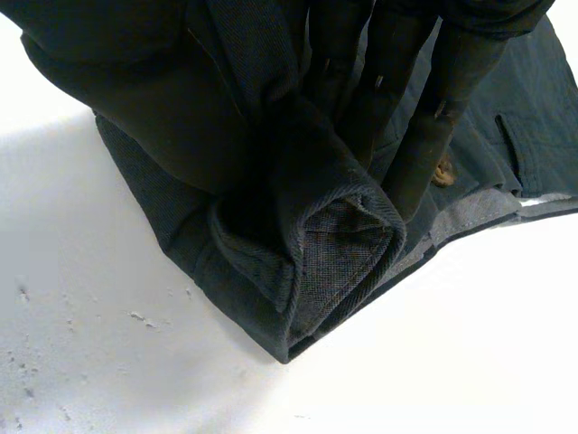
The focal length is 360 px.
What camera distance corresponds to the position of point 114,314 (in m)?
0.11

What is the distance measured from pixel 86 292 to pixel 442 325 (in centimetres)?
14.8

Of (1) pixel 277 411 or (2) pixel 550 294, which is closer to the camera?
(1) pixel 277 411

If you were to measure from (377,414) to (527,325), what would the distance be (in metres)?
0.11

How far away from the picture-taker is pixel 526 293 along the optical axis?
199 millimetres

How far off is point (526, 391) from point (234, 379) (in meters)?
0.15

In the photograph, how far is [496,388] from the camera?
16.9 centimetres

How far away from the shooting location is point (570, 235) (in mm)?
234

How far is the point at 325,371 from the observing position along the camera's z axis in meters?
0.13

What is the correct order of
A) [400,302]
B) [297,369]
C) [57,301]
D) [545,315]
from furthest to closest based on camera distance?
[545,315] > [400,302] > [297,369] > [57,301]

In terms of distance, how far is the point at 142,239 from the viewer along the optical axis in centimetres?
11.5

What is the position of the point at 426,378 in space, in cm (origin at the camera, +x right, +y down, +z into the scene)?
(6.0, 7.0, 15.2)

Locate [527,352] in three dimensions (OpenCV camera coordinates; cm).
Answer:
(12.9, 7.3, 18.7)

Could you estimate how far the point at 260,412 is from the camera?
0.12 m

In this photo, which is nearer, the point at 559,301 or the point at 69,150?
the point at 69,150

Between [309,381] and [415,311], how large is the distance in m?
0.06

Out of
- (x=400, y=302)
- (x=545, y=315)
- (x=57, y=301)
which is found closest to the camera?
(x=57, y=301)

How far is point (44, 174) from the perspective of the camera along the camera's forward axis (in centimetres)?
10.9

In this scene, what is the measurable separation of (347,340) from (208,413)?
58mm

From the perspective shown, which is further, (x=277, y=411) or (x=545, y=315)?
(x=545, y=315)

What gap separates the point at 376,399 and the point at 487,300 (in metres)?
0.09

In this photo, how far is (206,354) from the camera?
11.5 cm

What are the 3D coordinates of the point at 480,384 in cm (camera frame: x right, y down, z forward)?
(9.1, 8.0, 16.5)
